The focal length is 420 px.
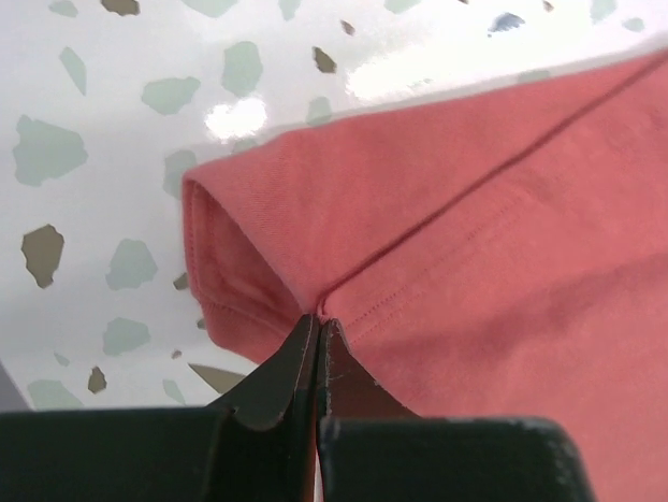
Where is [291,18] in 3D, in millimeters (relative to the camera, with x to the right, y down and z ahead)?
(-15, -82, 149)

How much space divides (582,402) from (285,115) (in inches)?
7.88

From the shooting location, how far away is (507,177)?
0.165 meters

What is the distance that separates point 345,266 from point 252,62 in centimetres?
8.3

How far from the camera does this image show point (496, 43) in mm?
156

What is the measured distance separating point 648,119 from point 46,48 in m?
0.226

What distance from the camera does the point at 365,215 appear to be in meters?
0.166

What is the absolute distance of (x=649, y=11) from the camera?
156 millimetres

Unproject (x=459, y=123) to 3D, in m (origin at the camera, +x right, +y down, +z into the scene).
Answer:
(0.048, -0.048, 0.158)

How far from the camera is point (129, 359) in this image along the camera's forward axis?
7.25 inches

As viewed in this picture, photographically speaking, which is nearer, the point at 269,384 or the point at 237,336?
the point at 269,384

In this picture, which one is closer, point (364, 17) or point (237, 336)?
point (364, 17)

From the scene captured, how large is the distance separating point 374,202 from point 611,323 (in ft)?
0.436

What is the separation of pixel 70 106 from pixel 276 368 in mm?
127

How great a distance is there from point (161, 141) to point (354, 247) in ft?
0.275

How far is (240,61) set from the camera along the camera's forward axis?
0.497ft

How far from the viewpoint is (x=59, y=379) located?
185 mm

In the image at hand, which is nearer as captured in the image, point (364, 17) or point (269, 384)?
point (269, 384)

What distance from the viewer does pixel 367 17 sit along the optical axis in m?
0.150

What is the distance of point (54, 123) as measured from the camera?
0.503 ft

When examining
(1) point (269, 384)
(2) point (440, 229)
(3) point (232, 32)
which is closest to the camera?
(1) point (269, 384)

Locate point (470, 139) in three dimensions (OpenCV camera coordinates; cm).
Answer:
(5.3, -4.3, 16.0)

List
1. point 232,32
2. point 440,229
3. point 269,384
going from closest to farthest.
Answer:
1. point 269,384
2. point 232,32
3. point 440,229
